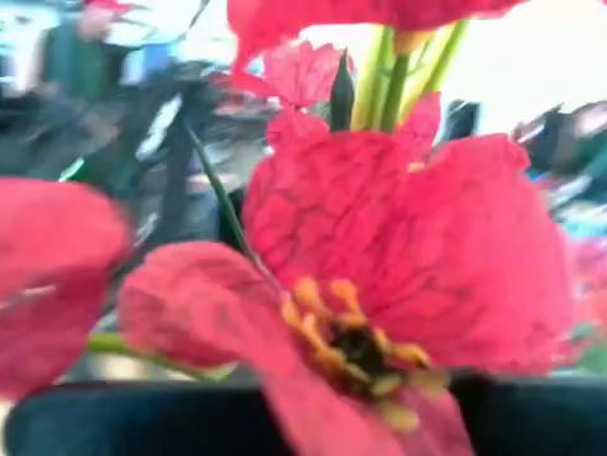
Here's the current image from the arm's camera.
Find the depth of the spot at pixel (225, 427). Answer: approximately 0.035 m
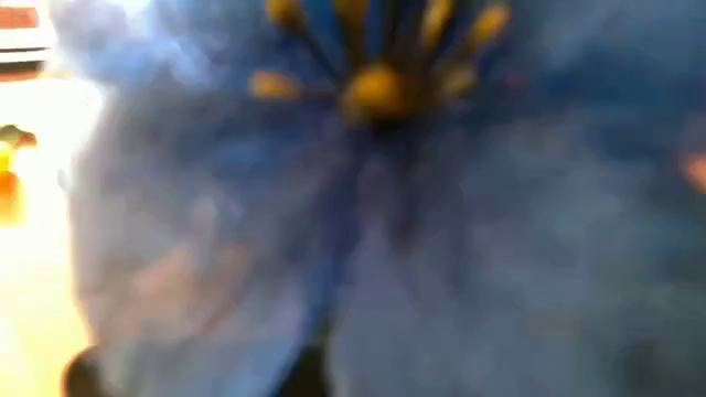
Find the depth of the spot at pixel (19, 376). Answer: approximately 0.253 m
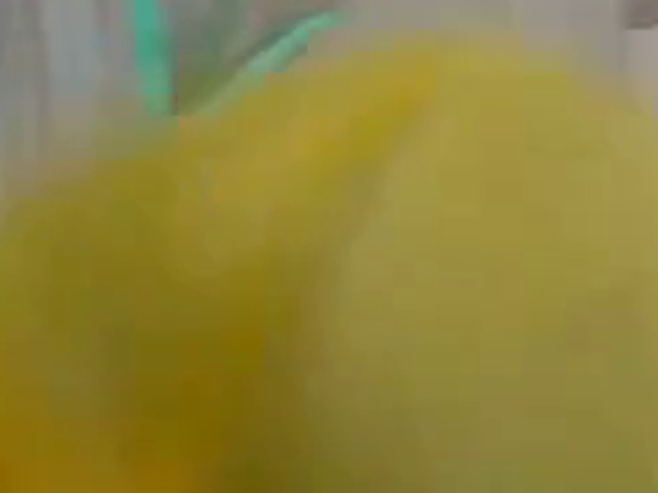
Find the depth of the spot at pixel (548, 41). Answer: approximately 0.344 m
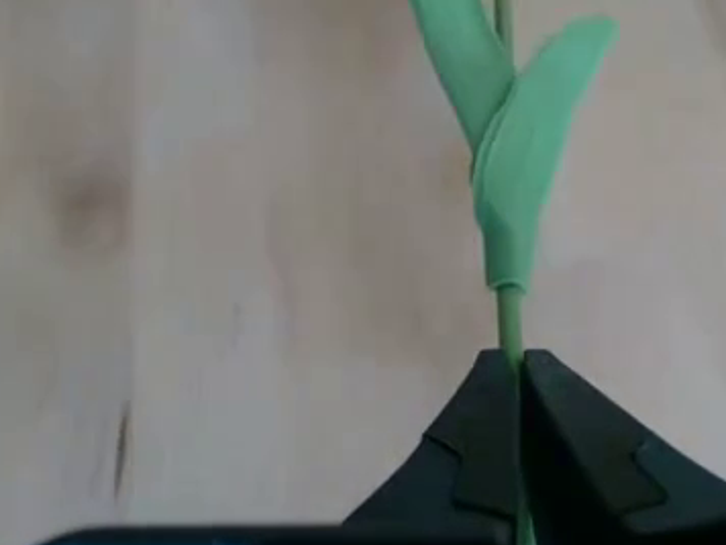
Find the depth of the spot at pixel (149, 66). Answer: approximately 0.252 m
